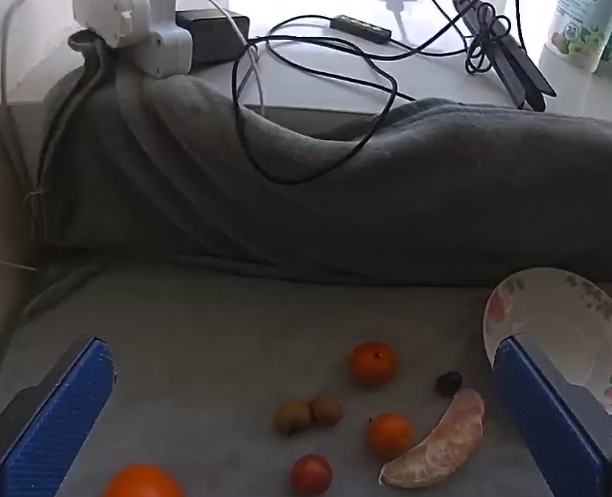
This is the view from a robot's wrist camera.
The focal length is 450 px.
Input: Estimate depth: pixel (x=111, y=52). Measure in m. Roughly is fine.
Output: 0.34 m.
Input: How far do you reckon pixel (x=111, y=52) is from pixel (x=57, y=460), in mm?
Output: 354 mm.
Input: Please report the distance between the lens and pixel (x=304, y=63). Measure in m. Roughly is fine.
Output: 0.38 m.
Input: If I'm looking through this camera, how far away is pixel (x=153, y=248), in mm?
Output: 451 mm.
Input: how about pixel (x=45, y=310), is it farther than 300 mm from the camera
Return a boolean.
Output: True
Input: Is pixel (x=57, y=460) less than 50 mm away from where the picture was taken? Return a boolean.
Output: False
